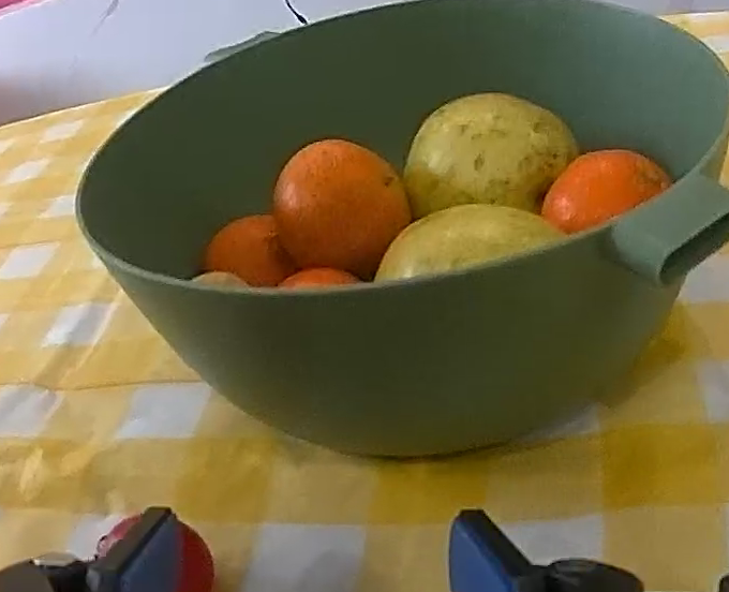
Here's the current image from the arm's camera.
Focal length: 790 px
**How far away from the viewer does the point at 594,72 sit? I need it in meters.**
Around 0.28 m

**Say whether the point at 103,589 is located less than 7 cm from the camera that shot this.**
No

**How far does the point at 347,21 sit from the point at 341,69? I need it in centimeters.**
Around 2 cm

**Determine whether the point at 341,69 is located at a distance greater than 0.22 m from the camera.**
Yes

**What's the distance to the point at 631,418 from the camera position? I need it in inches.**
Around 9 in

